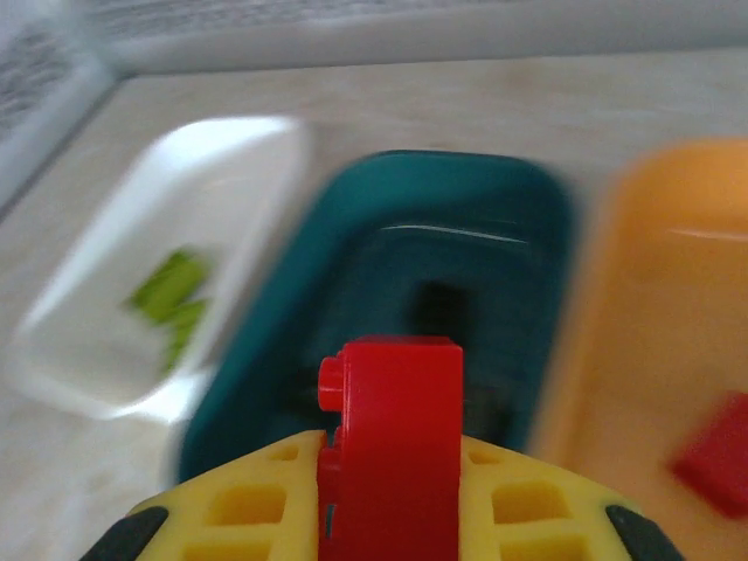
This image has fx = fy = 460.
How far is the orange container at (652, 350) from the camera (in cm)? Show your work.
Real span ≈ 16.5 cm
Opposite edges: (639, 165), (639, 501)
Span in pixels = 501 − 165 = 336 px
Distance = focal length × real span ÷ span in pixels = 460 × 16.5 ÷ 336 = 22.6 cm
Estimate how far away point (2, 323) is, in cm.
44.0
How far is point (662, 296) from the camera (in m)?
0.257
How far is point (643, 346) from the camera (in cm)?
24.6
